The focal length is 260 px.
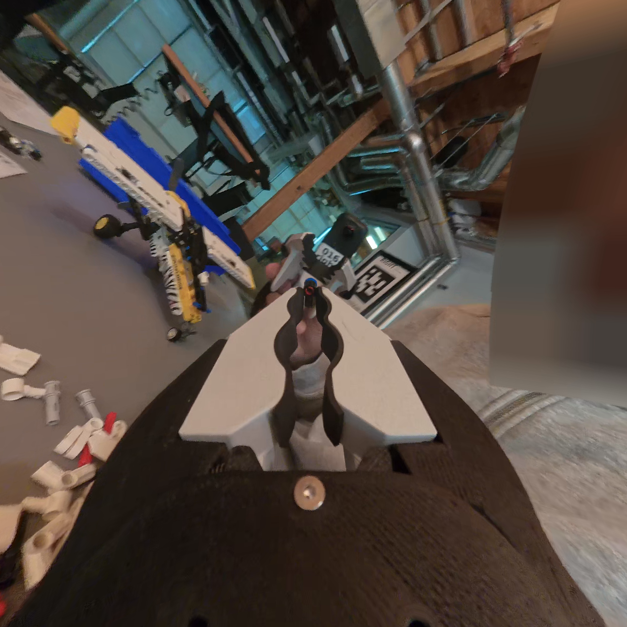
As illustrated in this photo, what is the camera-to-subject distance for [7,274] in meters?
0.18

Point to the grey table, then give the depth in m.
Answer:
(68, 271), 0.231 m

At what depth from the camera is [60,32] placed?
4.52 m

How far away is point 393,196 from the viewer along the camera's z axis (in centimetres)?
390.1

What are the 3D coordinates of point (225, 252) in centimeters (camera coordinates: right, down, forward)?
(-13.4, -9.3, 40.0)

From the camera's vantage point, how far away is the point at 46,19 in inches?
165.24

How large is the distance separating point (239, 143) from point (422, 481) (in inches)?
73.76

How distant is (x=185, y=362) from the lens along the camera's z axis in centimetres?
27.7

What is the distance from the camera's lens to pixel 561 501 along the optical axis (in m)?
0.20

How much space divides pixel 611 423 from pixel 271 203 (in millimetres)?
3063

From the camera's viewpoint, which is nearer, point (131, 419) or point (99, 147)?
point (131, 419)

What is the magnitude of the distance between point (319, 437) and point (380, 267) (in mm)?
841

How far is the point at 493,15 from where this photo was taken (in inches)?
83.16

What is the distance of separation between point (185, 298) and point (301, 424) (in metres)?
0.21

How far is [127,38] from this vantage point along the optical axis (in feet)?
16.29

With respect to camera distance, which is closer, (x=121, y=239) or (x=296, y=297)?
(x=296, y=297)

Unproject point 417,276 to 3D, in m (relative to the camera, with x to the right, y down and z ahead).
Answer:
(1.334, -0.474, 3.363)

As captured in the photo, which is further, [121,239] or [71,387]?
[121,239]
